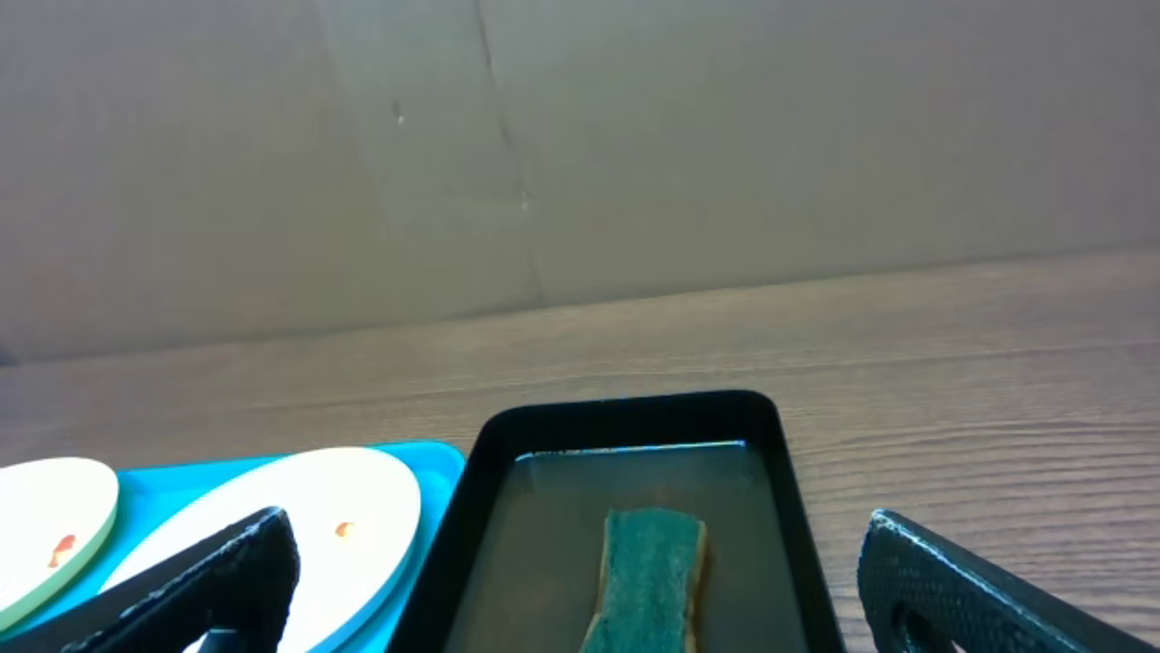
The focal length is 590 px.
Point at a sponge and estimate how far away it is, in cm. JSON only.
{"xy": [655, 537], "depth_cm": 29.2}
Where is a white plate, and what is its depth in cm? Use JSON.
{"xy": [348, 487], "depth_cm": 40.2}
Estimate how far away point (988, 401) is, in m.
0.383
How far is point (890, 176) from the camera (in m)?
0.543
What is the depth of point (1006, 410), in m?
0.373
